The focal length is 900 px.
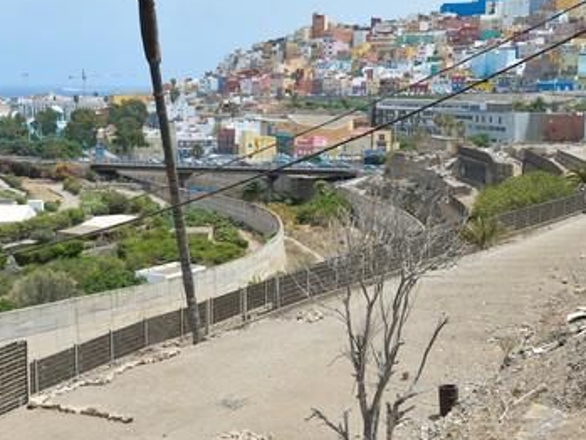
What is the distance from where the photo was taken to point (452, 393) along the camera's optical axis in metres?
10.9

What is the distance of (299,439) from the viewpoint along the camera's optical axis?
1144 cm

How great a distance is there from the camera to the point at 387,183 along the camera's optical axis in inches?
1239

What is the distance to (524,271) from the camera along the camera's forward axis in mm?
19418

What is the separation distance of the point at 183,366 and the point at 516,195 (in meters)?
17.3

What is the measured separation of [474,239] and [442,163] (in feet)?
104

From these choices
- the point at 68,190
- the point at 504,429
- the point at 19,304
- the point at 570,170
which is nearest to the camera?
the point at 504,429

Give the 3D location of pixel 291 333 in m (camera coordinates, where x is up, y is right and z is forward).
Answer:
(-2.18, -0.03, 17.34)

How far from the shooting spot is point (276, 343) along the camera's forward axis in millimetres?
16635

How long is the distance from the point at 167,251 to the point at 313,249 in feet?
22.9

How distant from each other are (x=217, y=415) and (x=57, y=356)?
3.85 metres

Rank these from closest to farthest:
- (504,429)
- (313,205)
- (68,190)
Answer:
(504,429)
(313,205)
(68,190)

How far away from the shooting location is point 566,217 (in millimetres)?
27852

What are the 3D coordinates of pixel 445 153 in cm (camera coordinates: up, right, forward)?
(448, 1033, 6050)

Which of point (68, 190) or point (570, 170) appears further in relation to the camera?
point (68, 190)

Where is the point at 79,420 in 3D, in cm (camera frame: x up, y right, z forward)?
(-291, -309, 1318)

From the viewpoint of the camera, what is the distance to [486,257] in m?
21.9

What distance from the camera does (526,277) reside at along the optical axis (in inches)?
739

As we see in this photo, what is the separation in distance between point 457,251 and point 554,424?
493 inches

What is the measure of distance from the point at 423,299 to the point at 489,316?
2058mm

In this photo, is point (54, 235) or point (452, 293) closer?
point (452, 293)

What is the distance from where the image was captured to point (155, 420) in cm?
1290
